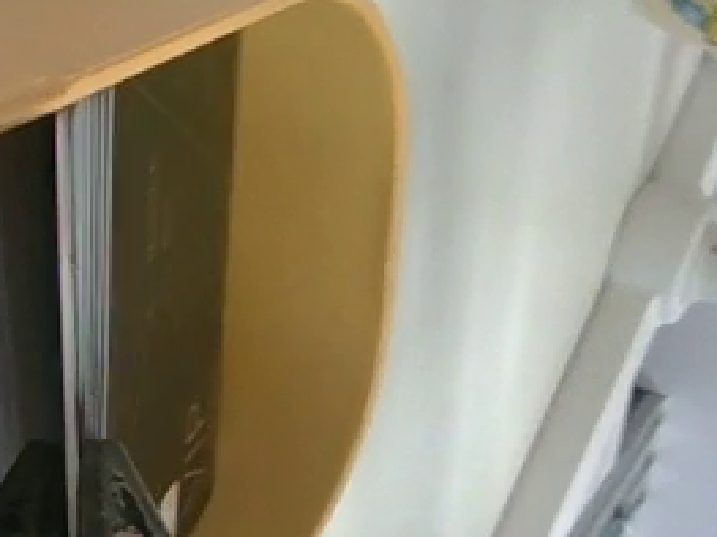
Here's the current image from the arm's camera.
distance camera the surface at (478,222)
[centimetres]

36.9 cm

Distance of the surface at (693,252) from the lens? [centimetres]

52.5 cm

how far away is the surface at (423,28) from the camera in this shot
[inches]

11.6 in

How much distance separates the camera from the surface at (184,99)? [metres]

0.172 m

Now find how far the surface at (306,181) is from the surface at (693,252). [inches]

14.0 in

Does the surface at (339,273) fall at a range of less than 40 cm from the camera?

Yes

